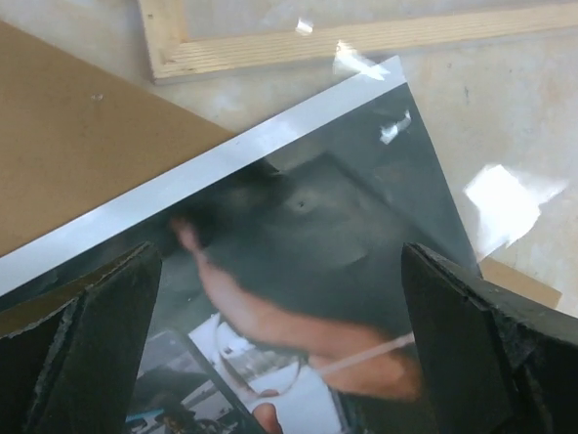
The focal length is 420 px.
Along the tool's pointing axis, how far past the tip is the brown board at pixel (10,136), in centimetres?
7.1 cm
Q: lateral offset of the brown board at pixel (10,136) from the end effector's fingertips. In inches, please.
left by 5.1 in
